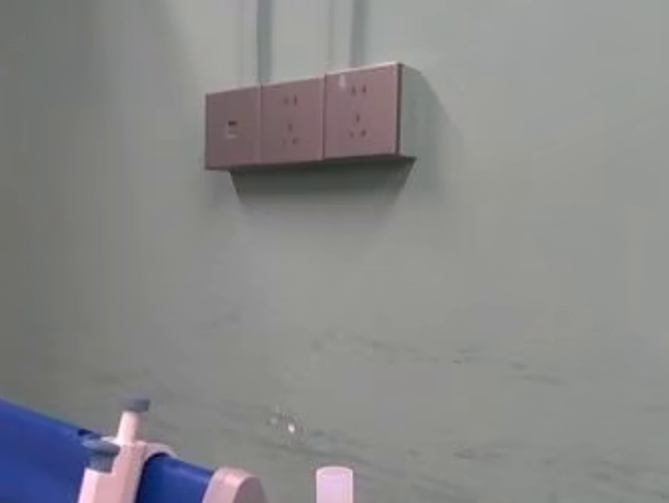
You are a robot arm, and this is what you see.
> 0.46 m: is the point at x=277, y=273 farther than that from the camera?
Yes.
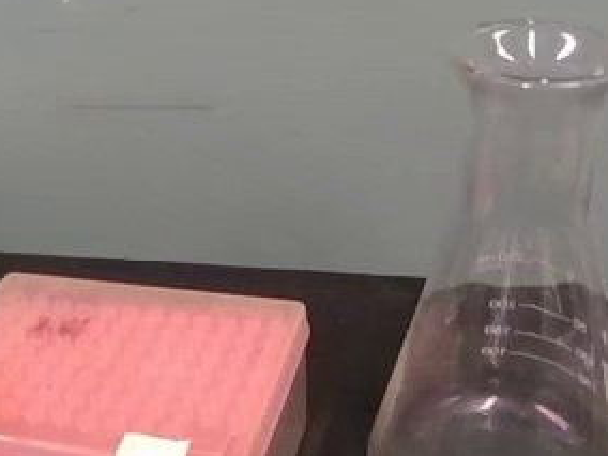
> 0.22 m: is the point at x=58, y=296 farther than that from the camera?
Yes.
